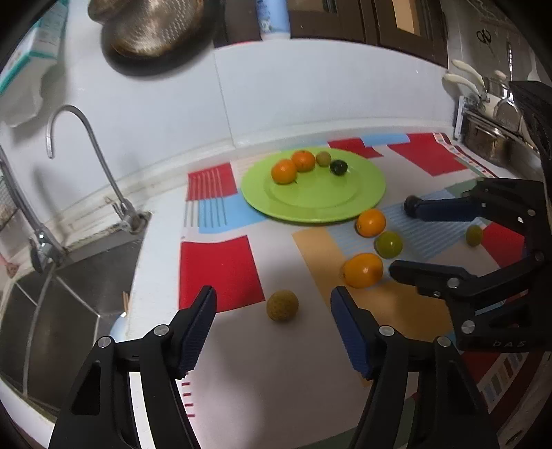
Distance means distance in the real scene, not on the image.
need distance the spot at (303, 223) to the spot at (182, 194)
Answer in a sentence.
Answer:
In the real scene, the spot at (303, 223) and the spot at (182, 194) are separated by 240 mm, point to point.
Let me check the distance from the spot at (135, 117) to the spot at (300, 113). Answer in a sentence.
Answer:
The distance of the spot at (135, 117) from the spot at (300, 113) is about 322 mm.
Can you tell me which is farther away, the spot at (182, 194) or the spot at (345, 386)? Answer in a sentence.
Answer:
Between the spot at (182, 194) and the spot at (345, 386), the one lying at greater depth is the spot at (182, 194).
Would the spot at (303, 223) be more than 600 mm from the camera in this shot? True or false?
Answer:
False.
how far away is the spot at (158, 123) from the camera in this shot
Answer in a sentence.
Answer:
The spot at (158, 123) lies at roughly 309 mm from the camera.
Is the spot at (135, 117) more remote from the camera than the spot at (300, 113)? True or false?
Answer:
False.
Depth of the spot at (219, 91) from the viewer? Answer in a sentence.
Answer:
The range from the camera to the spot at (219, 91) is 306 mm.
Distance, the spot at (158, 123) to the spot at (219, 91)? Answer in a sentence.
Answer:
Measured point to point, the spot at (158, 123) and the spot at (219, 91) are 127 mm apart.
